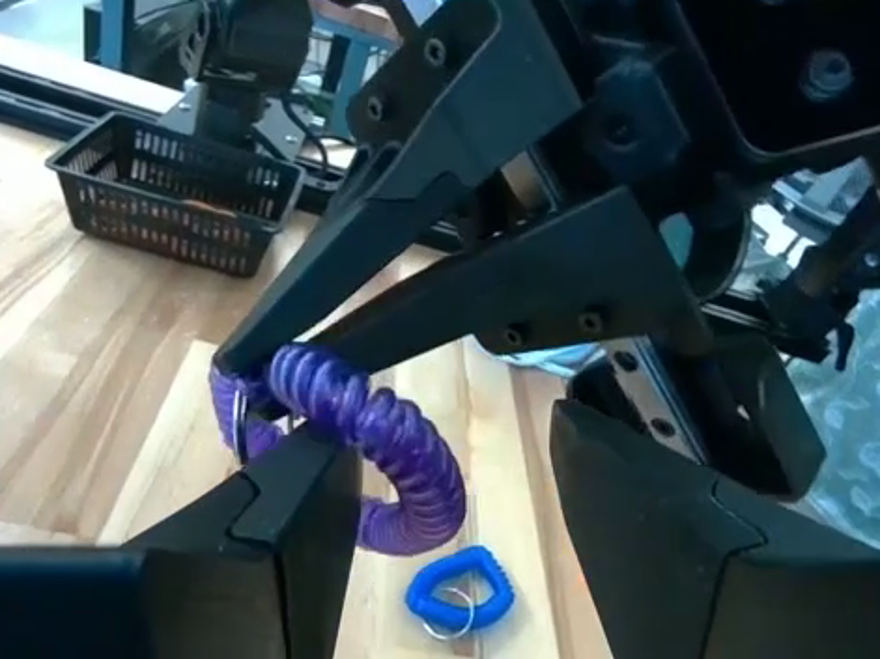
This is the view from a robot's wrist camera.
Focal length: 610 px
From the image, the width of the basket at 234,195 is estimated at 6.2 inches.
The basket at 234,195 is at a depth of 19.8 inches.
